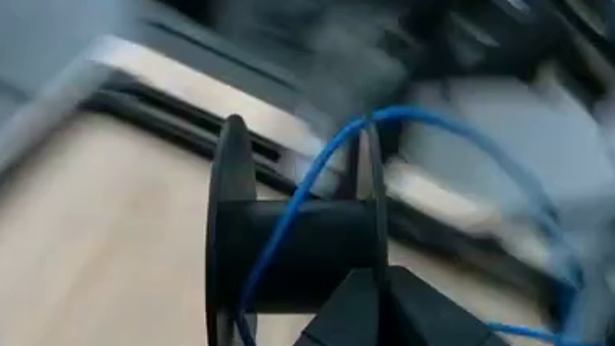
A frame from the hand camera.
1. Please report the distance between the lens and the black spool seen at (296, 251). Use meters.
0.121 meters
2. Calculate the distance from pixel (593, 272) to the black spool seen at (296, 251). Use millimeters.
729 millimeters
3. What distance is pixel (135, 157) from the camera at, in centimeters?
67.7 centimeters
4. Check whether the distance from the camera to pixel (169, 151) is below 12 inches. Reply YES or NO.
NO
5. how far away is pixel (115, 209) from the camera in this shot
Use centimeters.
60.9 centimeters
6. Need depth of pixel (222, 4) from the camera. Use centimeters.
226.4 centimeters
